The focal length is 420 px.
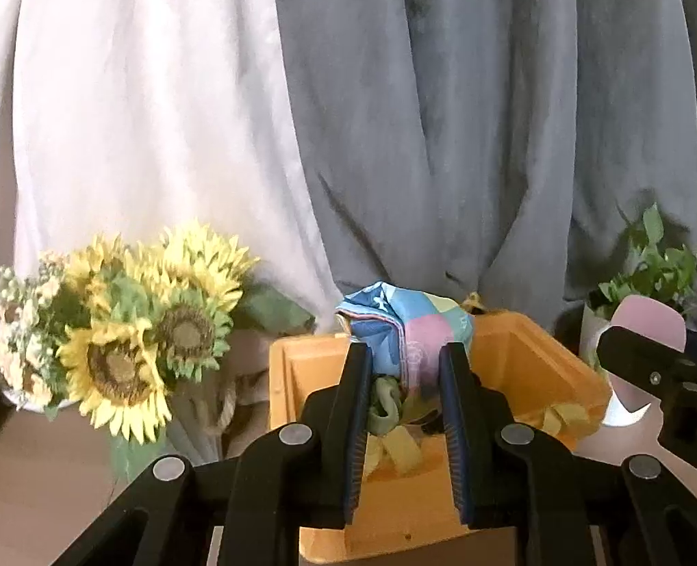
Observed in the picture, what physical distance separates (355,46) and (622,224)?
423mm

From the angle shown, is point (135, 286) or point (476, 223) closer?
point (135, 286)

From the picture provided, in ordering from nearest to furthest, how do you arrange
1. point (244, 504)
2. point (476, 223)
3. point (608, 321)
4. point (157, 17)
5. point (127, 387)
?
1. point (244, 504)
2. point (127, 387)
3. point (157, 17)
4. point (608, 321)
5. point (476, 223)

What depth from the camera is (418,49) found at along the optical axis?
0.404 m

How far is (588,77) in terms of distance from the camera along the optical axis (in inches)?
17.14

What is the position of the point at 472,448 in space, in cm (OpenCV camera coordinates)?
(2.3, 3.3, 7.5)

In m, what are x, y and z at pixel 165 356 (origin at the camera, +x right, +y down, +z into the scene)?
(-0.132, 0.054, 0.280)

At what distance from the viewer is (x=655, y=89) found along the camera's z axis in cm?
37.2

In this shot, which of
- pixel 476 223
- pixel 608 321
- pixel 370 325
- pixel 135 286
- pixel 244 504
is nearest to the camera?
pixel 244 504

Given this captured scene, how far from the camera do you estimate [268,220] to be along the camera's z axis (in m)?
0.455

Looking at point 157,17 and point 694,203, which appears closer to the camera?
point 157,17

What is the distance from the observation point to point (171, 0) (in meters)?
0.347

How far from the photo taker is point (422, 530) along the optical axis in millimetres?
336

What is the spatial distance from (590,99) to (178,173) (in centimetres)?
52.5

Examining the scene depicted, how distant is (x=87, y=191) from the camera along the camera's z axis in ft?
1.295

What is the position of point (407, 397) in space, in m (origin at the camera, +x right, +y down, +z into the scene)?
(0.017, 0.034, 0.120)

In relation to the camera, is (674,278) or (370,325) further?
(674,278)

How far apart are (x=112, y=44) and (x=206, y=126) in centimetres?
15.3

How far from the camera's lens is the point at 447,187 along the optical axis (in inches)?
18.35

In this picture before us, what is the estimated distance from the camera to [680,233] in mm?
437

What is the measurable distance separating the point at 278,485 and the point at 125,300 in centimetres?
27.4

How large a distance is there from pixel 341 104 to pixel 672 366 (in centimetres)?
40.4

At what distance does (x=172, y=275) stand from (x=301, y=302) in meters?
0.180
